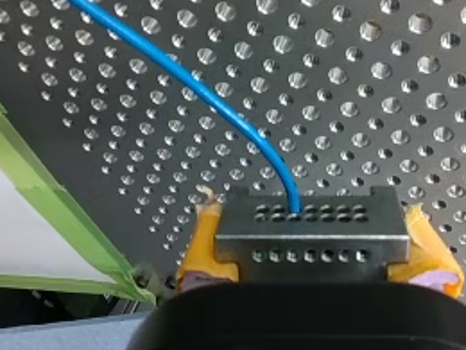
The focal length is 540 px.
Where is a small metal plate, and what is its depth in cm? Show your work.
Position in the image: (334, 243)
Endpoints: (217, 234), (405, 234)
Span in the image = 405 - 217 = 188 px
Real span ≈ 3.9 cm
Distance = focal length * real span / span in the image = 540 * 3.9 / 188 = 11.2 cm
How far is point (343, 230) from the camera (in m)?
0.112
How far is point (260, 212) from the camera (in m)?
0.120
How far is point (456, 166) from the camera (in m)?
0.267
